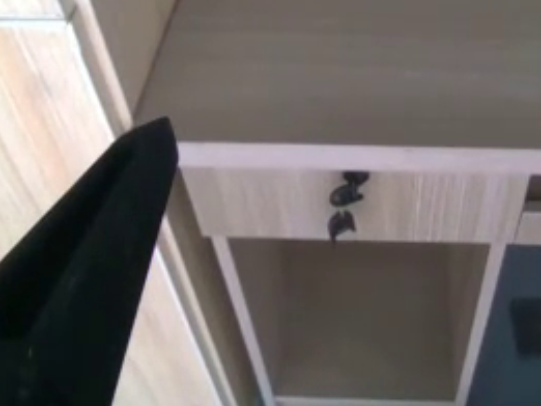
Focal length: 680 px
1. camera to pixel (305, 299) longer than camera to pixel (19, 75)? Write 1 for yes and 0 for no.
1
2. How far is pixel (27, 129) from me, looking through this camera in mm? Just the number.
505
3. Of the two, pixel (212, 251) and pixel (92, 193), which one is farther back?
pixel (212, 251)
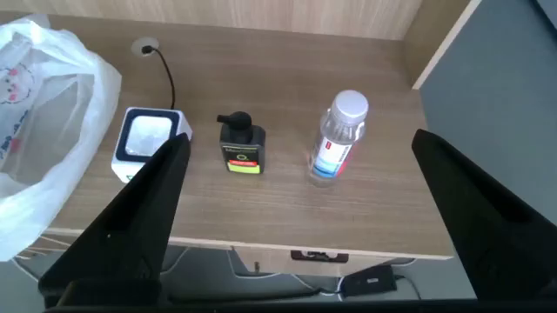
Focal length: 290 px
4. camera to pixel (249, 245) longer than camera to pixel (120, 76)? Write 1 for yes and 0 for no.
0
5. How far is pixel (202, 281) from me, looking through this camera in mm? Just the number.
962
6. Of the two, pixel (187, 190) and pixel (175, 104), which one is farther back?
pixel (175, 104)
